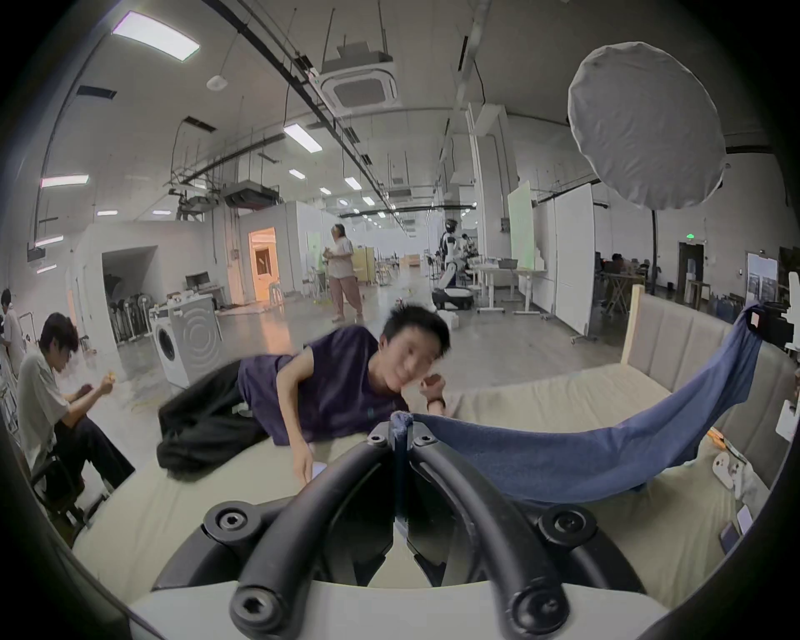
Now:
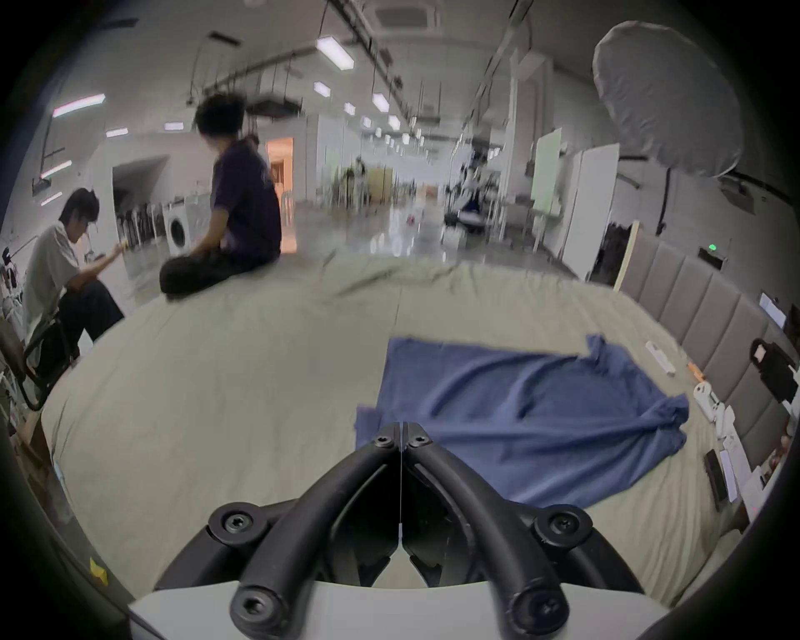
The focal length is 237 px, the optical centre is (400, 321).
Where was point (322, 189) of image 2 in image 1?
[309, 278]
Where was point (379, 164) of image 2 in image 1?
[360, 245]
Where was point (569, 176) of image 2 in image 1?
[546, 227]
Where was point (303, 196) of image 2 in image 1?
[291, 287]
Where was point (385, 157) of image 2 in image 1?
[364, 233]
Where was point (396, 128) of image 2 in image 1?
[371, 204]
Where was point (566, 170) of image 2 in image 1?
[541, 220]
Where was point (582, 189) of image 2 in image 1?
[561, 237]
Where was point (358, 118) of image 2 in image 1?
[334, 199]
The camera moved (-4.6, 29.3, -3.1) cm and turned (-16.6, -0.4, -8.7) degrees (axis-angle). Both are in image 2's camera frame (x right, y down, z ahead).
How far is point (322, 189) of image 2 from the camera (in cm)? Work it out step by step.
In image 1: (309, 278)
Lens distortion: too large to triangulate
Estimated depth ≈ 589.0 cm
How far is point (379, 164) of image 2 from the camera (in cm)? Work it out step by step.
In image 1: (360, 245)
Lens distortion: too large to triangulate
Estimated depth ≈ 591.2 cm
